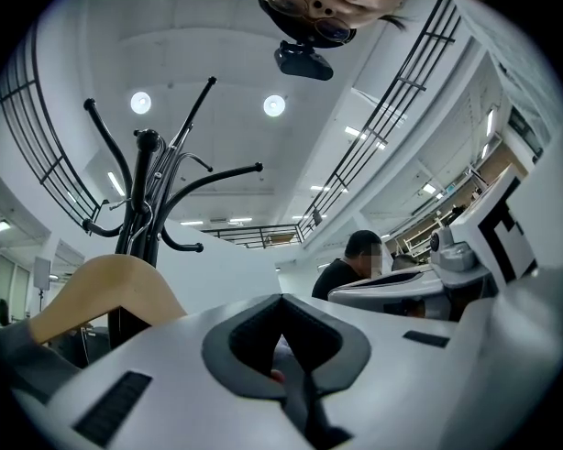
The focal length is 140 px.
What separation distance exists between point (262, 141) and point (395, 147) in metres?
3.628

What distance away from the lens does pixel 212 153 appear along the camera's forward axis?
4.030m

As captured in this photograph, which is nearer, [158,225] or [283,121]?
[158,225]

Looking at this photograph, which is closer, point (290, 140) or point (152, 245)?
point (152, 245)

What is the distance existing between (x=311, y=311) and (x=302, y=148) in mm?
5110

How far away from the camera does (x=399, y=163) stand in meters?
2.142

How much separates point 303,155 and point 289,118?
1.377m

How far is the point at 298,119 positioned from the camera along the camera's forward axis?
3562mm

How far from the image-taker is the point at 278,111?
2945 mm

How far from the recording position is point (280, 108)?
2.895 metres

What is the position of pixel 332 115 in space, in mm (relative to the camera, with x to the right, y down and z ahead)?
(1551, -3333, 3463)

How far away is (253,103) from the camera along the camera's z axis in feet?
9.847

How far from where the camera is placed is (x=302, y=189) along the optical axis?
5.349m

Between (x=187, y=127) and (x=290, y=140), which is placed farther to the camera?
(x=290, y=140)

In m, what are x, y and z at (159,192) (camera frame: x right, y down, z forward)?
(-0.196, -0.054, 0.176)

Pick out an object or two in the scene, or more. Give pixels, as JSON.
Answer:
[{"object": "black coat rack", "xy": [148, 195]}]

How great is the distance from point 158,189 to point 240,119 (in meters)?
4.431

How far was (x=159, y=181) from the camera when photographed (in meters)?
0.179
